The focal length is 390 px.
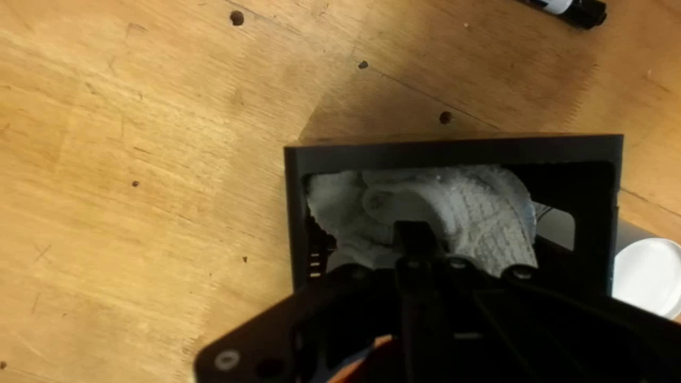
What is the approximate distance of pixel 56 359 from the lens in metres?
0.290

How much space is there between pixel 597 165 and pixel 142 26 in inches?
10.82

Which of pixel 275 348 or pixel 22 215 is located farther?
pixel 22 215

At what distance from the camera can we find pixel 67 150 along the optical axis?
268 millimetres

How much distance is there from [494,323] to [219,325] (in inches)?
9.85

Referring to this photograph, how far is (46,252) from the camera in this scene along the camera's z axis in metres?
0.278

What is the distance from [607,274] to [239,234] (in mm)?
222

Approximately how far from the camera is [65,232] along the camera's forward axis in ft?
0.906

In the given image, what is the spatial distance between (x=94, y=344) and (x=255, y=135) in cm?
19.7

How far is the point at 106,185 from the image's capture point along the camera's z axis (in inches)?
10.75

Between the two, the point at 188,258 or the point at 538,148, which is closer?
the point at 538,148

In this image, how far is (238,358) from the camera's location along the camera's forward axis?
0.085 metres

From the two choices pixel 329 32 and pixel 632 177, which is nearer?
pixel 329 32

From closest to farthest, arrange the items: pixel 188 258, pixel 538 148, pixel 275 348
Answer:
pixel 275 348 → pixel 538 148 → pixel 188 258

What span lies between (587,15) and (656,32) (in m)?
0.064

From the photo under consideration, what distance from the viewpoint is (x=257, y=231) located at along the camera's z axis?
0.937ft

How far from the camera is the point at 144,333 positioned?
0.292 metres

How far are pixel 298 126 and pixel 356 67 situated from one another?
58mm

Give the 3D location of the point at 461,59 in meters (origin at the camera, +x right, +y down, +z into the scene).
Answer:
(0.084, -0.095, 0.275)

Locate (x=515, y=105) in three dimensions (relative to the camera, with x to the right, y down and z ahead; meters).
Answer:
(0.126, -0.064, 0.283)

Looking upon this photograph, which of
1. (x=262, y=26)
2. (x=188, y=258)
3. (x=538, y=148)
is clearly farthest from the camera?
(x=188, y=258)

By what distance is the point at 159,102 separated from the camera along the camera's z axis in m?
0.267

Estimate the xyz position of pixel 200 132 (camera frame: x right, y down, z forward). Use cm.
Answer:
(-9.8, -4.3, 27.2)
